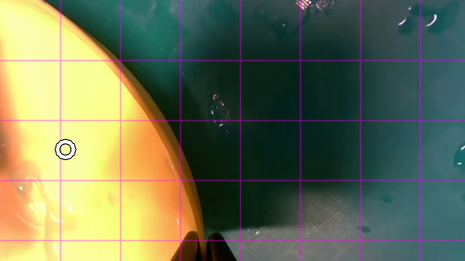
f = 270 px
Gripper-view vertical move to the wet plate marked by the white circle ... Up
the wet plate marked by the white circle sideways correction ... Left by 58 mm
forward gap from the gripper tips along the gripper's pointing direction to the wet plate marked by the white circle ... 30 mm
